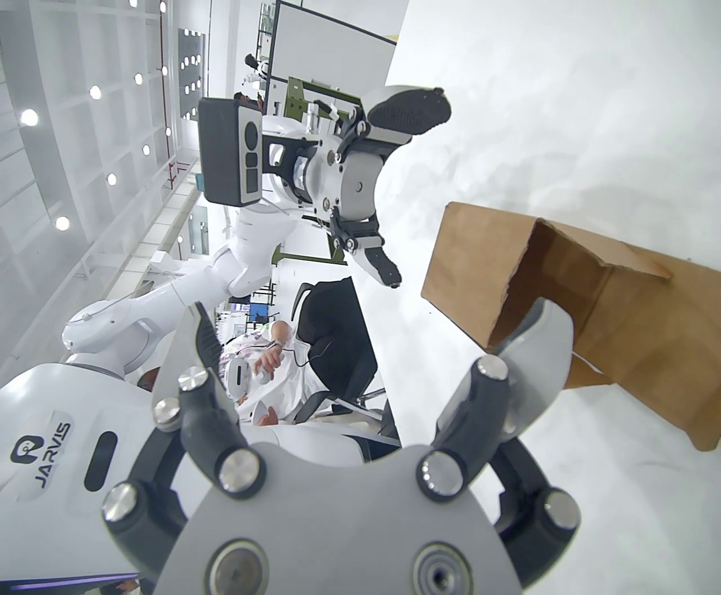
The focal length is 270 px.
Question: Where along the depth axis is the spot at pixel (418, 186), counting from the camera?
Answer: around 400 mm

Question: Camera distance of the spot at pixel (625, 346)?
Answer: around 145 mm

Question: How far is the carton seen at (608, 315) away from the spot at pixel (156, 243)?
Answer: around 6629 mm

